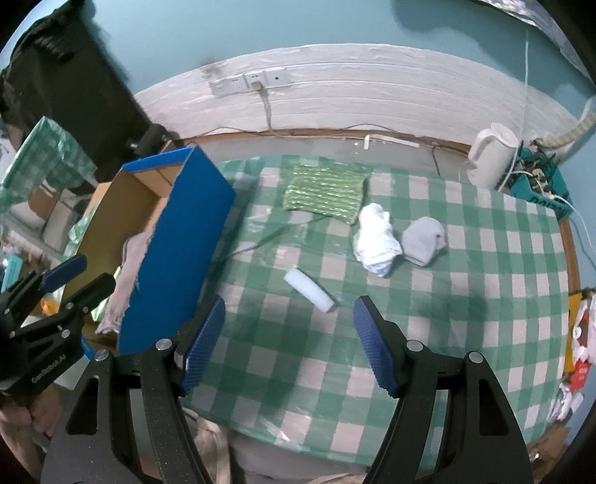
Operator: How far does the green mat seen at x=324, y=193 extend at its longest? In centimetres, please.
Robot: 10.9 centimetres.
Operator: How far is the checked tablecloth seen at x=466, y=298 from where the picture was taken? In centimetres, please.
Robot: 23.1 centimetres.
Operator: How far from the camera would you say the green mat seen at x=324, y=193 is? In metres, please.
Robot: 0.314 metres.
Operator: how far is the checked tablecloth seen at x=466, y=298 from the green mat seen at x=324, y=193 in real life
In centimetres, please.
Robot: 24.8 centimetres.
